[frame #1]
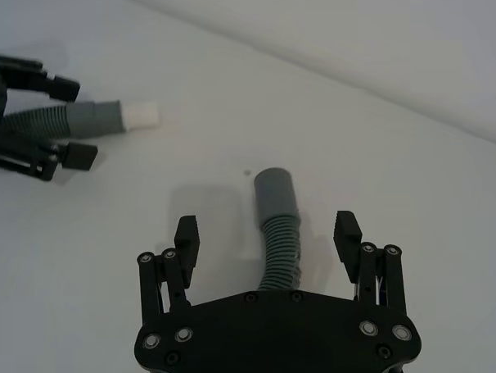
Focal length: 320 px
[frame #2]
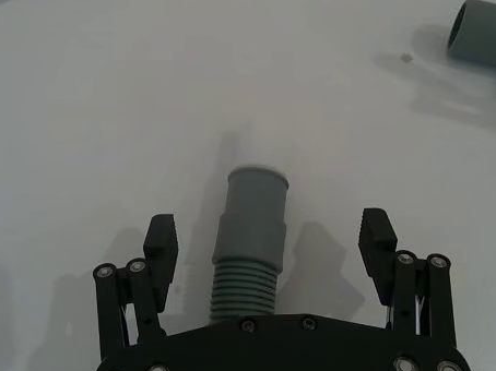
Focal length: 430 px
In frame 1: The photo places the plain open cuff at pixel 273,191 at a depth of 20.8 cm.
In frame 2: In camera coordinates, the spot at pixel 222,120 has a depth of 22.9 cm.
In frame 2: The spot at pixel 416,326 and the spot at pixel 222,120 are 14.2 cm apart.
